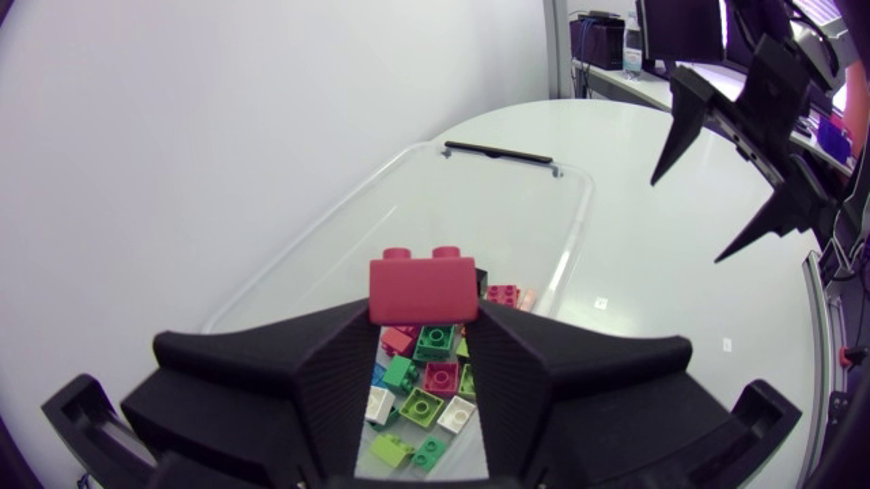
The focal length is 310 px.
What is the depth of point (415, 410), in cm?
24.5
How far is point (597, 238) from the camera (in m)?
0.39
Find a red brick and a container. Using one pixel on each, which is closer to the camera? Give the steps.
Red brick: pixel (424, 284), depth ≈ 8.5 cm
Container: pixel (407, 204), depth ≈ 30.8 cm
Compare the depths: 8.5 < 30.8
Closer: red brick
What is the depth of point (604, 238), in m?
0.39
